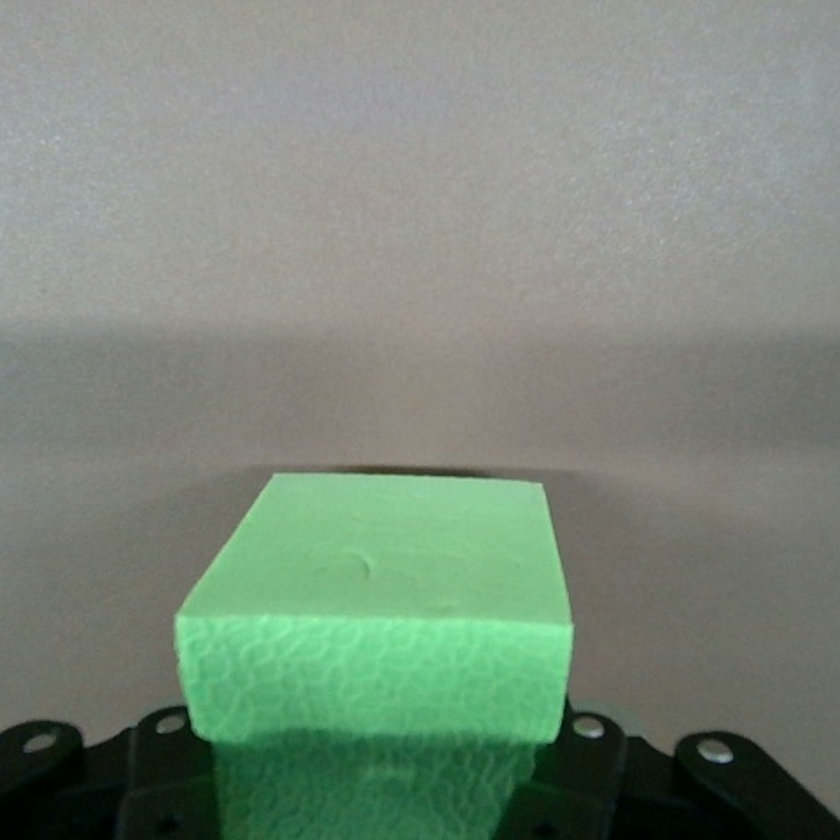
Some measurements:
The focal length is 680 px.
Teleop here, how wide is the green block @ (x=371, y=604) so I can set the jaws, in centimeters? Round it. 6 centimeters
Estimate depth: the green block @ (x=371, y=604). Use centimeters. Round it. 10 centimeters
